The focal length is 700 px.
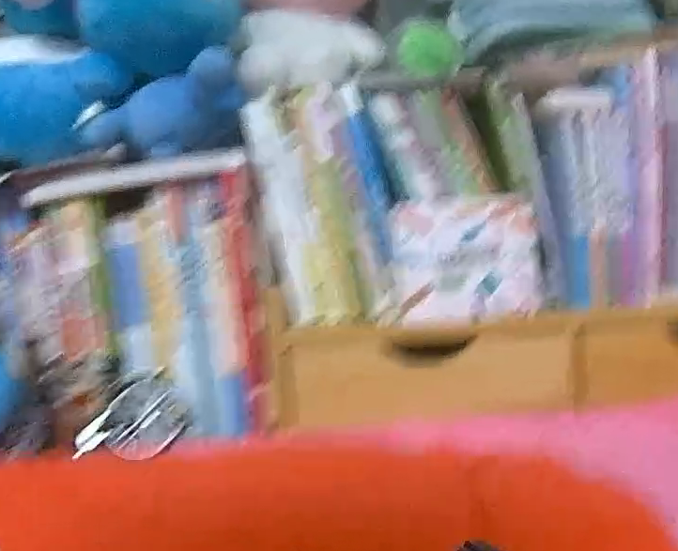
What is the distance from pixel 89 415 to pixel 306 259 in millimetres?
233

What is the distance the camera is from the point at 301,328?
577 millimetres

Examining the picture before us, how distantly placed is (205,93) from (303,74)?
9.5cm

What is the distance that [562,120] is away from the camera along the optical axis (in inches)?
22.32

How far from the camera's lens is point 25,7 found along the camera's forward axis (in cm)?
56.9

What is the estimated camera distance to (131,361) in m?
0.598

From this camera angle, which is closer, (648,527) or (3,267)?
(648,527)

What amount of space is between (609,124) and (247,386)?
38.2 cm

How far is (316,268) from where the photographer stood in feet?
2.032

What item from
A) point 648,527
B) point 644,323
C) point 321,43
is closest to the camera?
point 648,527

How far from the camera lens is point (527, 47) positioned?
24.38 inches

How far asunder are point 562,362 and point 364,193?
220 millimetres

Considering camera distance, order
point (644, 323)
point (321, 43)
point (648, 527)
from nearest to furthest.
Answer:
point (648, 527) < point (644, 323) < point (321, 43)

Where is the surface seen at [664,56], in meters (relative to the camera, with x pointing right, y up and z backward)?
(0.301, 0.207, -0.576)

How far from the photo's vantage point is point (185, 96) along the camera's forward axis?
0.582 metres

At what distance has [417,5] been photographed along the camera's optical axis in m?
0.705

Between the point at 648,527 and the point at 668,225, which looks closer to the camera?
the point at 648,527

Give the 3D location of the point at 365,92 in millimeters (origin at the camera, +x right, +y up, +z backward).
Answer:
(27, 164, -616)

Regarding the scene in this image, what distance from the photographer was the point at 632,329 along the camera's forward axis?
0.545 metres

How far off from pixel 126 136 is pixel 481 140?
31.1 centimetres

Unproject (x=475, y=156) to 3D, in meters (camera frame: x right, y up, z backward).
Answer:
(0.123, 0.107, -0.615)

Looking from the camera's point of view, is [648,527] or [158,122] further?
[158,122]

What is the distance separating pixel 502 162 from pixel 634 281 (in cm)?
15.3
